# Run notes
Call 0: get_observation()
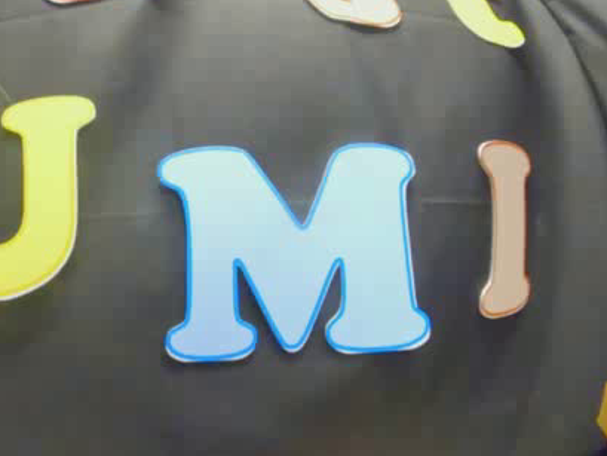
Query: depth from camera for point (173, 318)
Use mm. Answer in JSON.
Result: {"answer_mm": 637}
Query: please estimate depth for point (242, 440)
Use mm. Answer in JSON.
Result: {"answer_mm": 629}
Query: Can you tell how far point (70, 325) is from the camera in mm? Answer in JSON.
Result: {"answer_mm": 583}
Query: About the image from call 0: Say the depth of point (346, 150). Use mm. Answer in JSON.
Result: {"answer_mm": 771}
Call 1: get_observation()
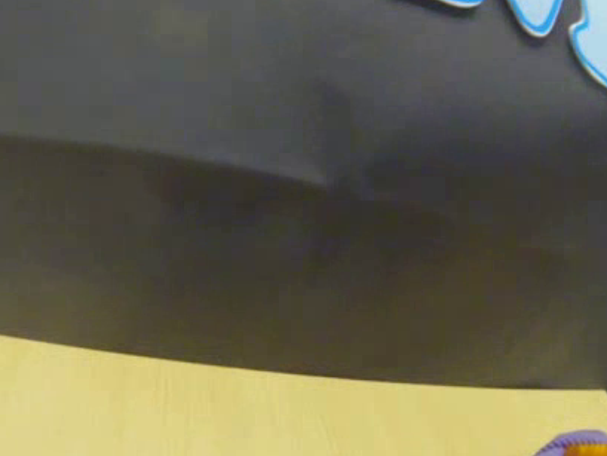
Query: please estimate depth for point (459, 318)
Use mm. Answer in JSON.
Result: {"answer_mm": 447}
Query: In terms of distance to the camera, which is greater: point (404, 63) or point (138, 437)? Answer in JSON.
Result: {"answer": "point (404, 63)"}
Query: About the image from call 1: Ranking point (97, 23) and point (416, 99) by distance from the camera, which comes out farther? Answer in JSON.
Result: {"answer": "point (416, 99)"}
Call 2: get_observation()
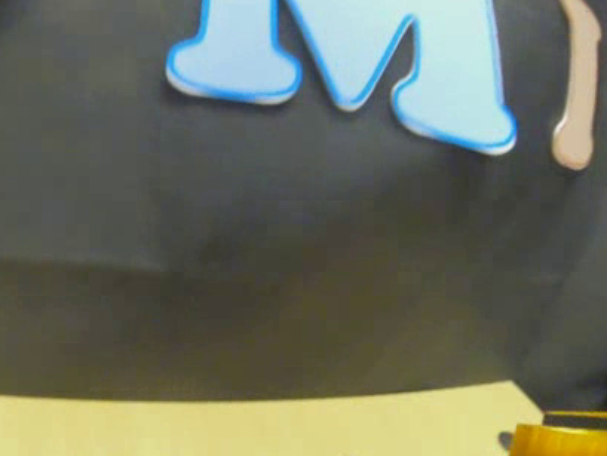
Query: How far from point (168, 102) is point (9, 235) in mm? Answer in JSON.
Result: {"answer_mm": 207}
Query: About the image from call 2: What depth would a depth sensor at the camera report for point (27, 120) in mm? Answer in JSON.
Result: {"answer_mm": 364}
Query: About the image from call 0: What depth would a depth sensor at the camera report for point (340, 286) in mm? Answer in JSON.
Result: {"answer_mm": 718}
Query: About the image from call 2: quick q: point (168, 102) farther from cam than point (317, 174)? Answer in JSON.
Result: {"answer": false}
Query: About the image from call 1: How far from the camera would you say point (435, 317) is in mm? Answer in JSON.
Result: {"answer_mm": 437}
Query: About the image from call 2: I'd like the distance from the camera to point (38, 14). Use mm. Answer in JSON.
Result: {"answer_mm": 347}
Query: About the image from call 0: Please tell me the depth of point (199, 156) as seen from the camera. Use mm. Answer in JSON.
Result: {"answer_mm": 694}
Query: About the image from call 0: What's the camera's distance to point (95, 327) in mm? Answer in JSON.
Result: {"answer_mm": 595}
